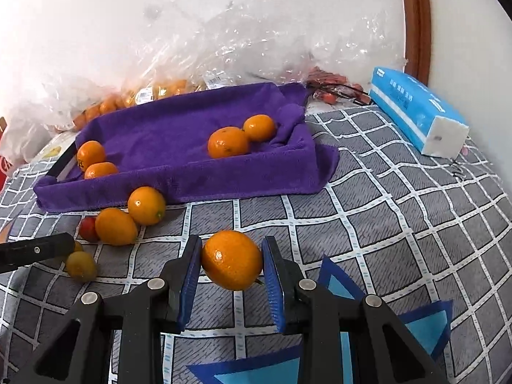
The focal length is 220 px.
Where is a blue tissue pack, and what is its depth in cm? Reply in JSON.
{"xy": [409, 109], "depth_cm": 19.7}
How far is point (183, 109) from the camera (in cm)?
34.7
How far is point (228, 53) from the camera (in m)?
0.341
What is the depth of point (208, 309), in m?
0.122
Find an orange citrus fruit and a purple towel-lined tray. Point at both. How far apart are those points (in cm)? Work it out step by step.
Orange citrus fruit: at (232, 261), depth ≈ 9.8 cm
Purple towel-lined tray: at (155, 145), depth ≈ 28.8 cm
Difference across the image ≈ 13.6 cm
Depth difference = 28.8 - 9.8 = 19.0 cm
Straight-line distance = sqrt(difference across the image^2 + depth difference^2) = sqrt(13.6^2 + 19.0^2) = 23.4 cm
